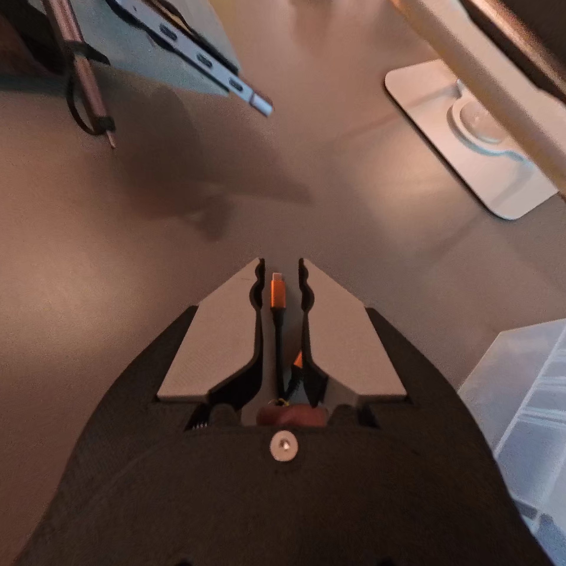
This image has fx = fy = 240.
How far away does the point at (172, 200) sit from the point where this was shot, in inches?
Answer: Roughly 7.3 inches.
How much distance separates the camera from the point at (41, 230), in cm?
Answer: Looks like 16.1 centimetres.
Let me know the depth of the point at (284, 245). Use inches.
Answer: That's 7.6 inches.
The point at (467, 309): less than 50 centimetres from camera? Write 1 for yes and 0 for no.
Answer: 1
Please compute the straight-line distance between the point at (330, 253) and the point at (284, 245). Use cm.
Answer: It's about 3.9 centimetres.
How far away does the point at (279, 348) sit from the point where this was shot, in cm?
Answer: 16.0 centimetres from the camera.
